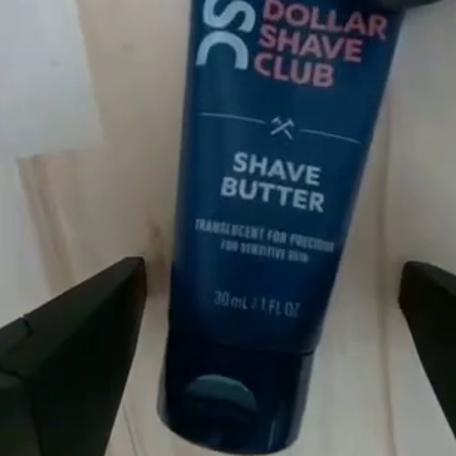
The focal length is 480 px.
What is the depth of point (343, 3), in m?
0.076
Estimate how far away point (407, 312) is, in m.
0.102
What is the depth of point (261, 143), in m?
0.078
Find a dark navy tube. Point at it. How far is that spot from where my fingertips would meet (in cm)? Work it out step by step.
Where the fingertips would meet: at (278, 279), depth ≈ 10.9 cm
Dark navy tube: at (291, 38), depth ≈ 7.6 cm
Forward = object depth - fingertip depth = 7.6 - 10.9 = -3.3 cm
Right of the fingertips ≈ -0.1 cm
Down from the fingertips ≈ -4.4 cm
Total distance = √(forward² + right² + down²) = √((-3.3)² + (-0.1)² + (-4.4)²) = 5.5 cm
